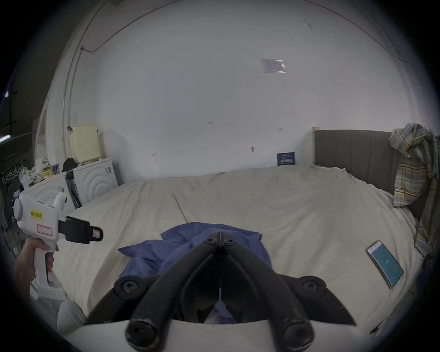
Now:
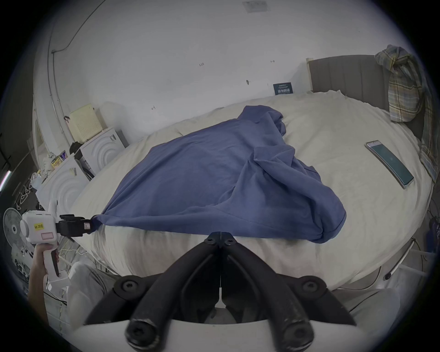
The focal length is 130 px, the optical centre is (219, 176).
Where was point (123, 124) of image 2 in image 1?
[121, 159]
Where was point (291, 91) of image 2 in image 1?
[293, 162]
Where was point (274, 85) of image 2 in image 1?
[278, 155]
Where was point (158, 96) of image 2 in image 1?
[162, 144]
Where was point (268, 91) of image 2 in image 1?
[270, 160]
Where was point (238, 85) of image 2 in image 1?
[242, 151]
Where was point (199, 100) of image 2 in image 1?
[201, 159]
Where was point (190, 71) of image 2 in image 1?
[198, 127]
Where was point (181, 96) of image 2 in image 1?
[184, 150]
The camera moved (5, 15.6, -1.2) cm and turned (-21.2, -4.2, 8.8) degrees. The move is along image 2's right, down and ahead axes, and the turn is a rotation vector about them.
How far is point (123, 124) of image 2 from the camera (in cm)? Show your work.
In image 1: (121, 159)
Lens distortion: too large to triangulate
Estimated depth ≈ 128.4 cm
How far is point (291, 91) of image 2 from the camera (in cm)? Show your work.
In image 1: (293, 162)
Lens distortion: too large to triangulate
Estimated depth ≈ 91.3 cm
